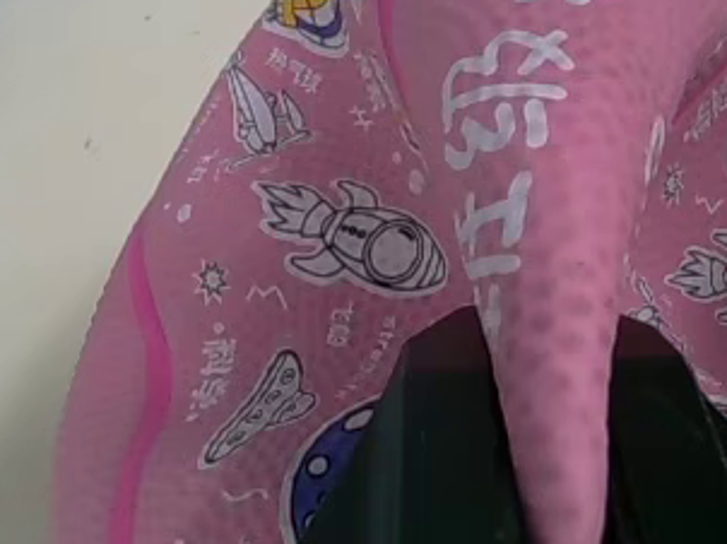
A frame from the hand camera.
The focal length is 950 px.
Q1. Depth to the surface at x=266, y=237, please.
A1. 0.131 meters

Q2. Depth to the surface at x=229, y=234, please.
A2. 0.134 meters

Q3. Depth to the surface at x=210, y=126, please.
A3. 0.141 meters

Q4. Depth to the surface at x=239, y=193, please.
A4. 0.135 meters

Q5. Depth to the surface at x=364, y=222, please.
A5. 0.122 meters

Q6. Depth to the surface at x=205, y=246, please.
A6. 0.135 meters

